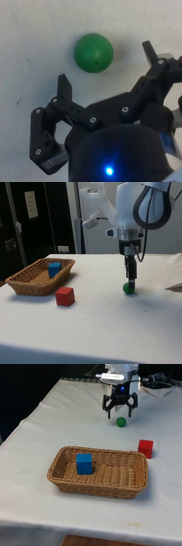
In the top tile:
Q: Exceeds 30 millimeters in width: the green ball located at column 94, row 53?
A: yes
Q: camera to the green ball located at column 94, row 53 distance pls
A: roughly 24.1 centimeters
